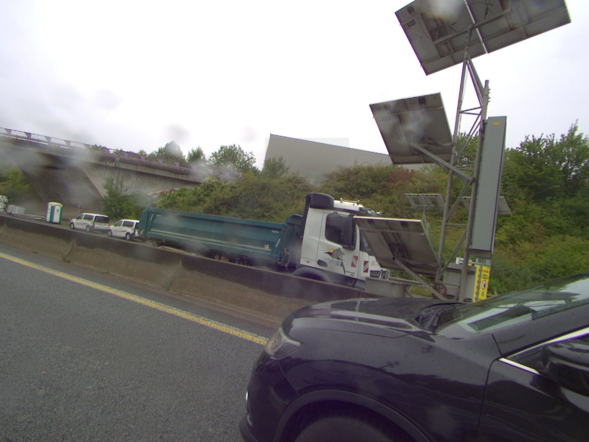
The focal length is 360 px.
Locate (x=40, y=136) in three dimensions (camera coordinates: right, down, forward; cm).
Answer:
(-3260, -1035, 4623)

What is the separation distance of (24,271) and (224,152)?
59.8 meters

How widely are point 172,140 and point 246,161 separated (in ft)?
47.3

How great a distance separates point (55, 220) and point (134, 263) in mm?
39930

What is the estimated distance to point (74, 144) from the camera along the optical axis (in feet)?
153

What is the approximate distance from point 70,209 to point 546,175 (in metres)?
57.3

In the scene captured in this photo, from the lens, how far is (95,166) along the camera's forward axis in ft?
157

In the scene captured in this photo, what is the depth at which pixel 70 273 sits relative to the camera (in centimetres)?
784

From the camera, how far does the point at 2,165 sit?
245ft

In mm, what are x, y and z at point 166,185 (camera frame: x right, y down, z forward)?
(-17357, -4660, 48851)

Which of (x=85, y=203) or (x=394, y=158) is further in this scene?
(x=85, y=203)

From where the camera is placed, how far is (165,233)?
12701 mm

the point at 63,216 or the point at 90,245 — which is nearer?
the point at 90,245

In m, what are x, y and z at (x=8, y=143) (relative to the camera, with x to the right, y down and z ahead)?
(-36.34, -9.44, 45.68)

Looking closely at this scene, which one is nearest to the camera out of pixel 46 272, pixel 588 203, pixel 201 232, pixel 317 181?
pixel 46 272

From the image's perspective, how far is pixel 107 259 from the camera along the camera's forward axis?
8.79m

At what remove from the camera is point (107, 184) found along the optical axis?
4606 centimetres

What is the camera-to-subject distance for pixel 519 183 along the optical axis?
31.6m

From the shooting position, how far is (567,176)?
30883mm

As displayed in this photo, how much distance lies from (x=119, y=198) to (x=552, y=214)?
44877mm

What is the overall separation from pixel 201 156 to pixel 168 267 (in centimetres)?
6209

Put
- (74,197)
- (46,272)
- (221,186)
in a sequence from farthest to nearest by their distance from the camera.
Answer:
(74,197), (221,186), (46,272)
